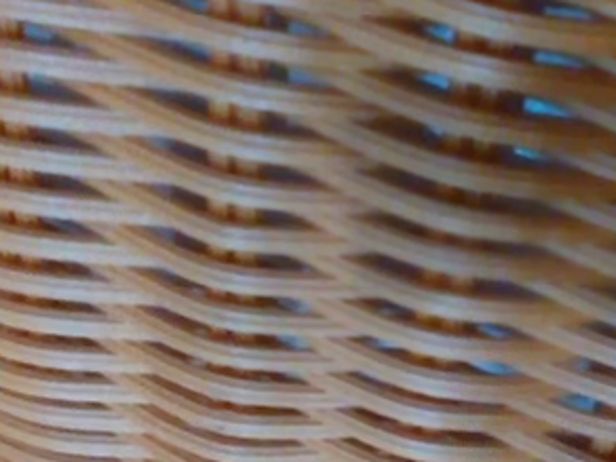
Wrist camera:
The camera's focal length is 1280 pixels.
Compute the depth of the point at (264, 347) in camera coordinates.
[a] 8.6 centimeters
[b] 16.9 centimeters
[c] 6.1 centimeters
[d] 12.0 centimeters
b
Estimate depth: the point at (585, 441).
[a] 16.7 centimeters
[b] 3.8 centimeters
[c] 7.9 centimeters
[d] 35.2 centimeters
a
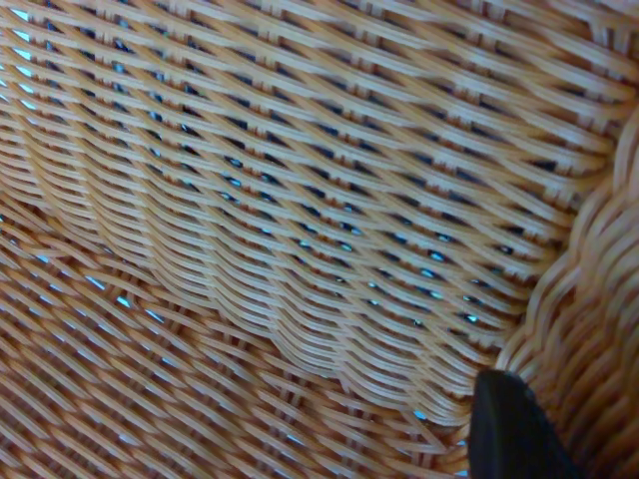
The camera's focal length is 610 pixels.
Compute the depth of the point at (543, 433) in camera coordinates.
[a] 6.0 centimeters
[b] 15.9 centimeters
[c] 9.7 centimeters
c
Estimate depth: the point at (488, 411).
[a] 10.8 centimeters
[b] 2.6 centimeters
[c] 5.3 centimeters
a
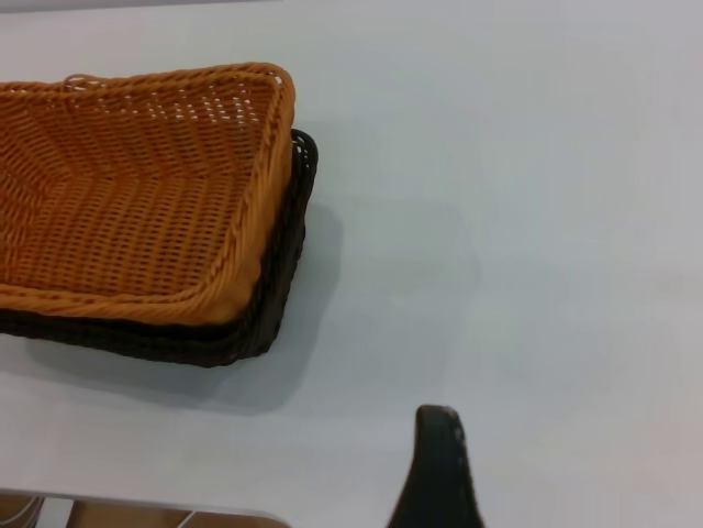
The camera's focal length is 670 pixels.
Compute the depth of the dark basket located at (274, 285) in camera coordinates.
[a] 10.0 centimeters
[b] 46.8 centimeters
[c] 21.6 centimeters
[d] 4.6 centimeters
b
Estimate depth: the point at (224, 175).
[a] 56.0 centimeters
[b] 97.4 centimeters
a
